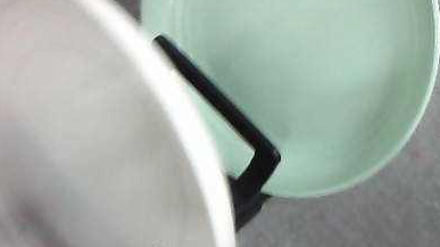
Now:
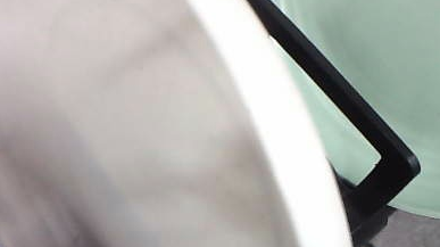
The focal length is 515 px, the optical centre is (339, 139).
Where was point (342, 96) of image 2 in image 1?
[227, 110]
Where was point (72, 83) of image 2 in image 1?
[42, 96]
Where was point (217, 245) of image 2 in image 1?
[147, 196]
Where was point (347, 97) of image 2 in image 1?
[230, 110]
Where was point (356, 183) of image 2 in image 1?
[237, 177]
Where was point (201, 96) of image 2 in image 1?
[140, 100]
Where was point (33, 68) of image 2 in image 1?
[10, 86]
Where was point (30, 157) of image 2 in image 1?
out of view
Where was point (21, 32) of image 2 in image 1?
[4, 62]
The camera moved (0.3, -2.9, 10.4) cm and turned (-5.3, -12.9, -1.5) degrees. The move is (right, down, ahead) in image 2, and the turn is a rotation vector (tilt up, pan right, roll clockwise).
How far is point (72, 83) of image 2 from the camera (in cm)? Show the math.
Same point in image 1: (42, 96)
Lens distortion: small
Corrected for the turn = (42, 96) rotated by (5.3, 12.9, 1.5) degrees = (180, 48)
Shift in x = 180 - 72 = 108 px
Pixels from centre = 180 - 339 = -159 px
Depth = (focal length * move right - pixels from centre * move ahead) / shift = (515 * 0.3 - (-159) * 10.4) / 108 = (154.5 - (-1653.6)) / 108 = 1808.1 / 108 = 16.7 cm
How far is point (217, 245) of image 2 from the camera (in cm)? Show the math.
Same point in image 1: (147, 196)
Lens distortion: small
Corrected for the turn = (147, 196) rotated by (5.3, 12.9, 1.5) degrees = (271, 143)
Shift in y = 143 - 245 = -102 px
Pixels from centre = 143 - 139 = 4 px
Depth = (focal length * move down - pixels from centre * move ahead) / shift = (515 * (-2.9) - 4 * 10.4) / (-102) = (-1493.5 - 41.6) / (-102) = -1535.1 / (-102) = 15.0 cm
